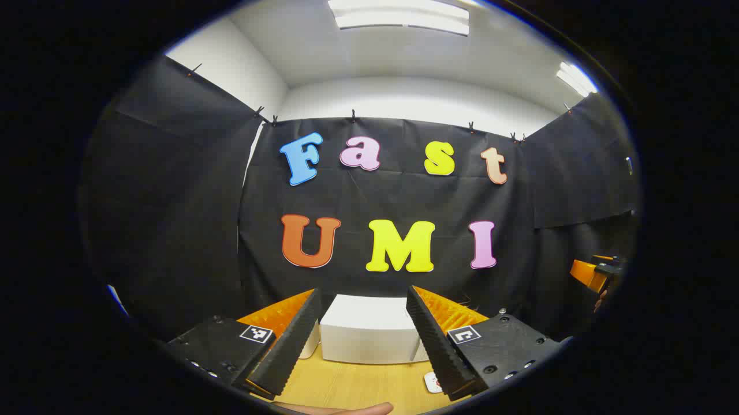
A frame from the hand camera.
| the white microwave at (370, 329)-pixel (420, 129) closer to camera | The white microwave at (370, 329). |
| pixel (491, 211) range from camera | 821 mm. |
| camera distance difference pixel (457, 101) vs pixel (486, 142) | 158 mm. |
